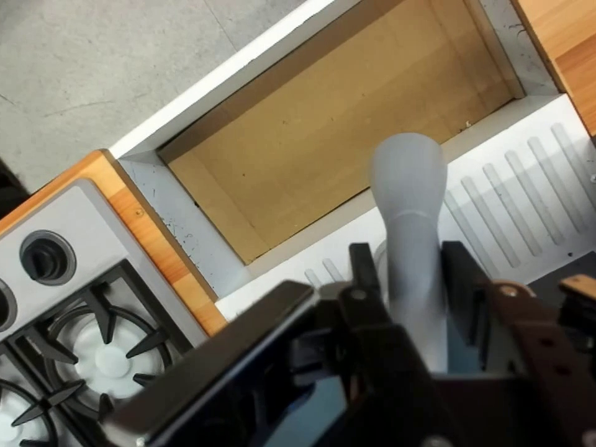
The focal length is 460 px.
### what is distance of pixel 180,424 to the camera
Roughly 0.082 m.

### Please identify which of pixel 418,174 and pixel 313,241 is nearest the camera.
Pixel 418,174.

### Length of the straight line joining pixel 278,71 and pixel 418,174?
Roughly 0.278 m.

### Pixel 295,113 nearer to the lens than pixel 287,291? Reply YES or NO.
NO.

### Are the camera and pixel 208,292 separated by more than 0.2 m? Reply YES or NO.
YES.

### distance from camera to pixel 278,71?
Roughly 0.430 m.

